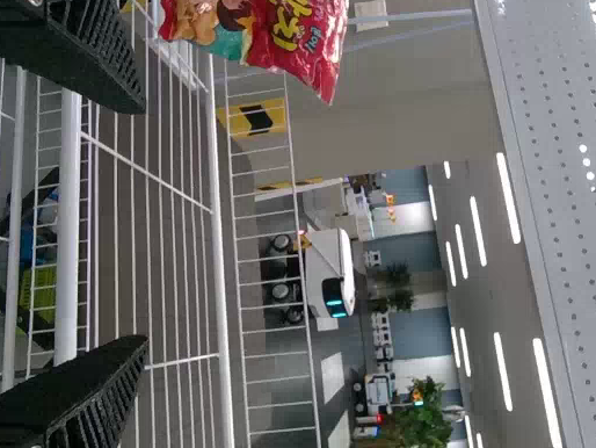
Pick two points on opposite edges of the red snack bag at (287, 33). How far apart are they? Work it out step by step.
Actual size ≈ 10.7 cm
Edges: (252, 29), (342, 41)
Apparent size = √((342 - 252)² + (41 - 29)²) = 91 px
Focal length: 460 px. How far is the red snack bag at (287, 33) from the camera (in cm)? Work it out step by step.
Depth = focal length × actual size / apparent size = 460 × 10.7 / 91 = 54.1 cm
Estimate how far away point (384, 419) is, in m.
8.51
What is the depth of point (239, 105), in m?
1.74
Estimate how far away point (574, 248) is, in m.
0.48
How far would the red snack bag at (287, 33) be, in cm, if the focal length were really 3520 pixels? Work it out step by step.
Depth = focal length × actual size / apparent size = 3520 × 10.7 / 91 = 413.9 cm
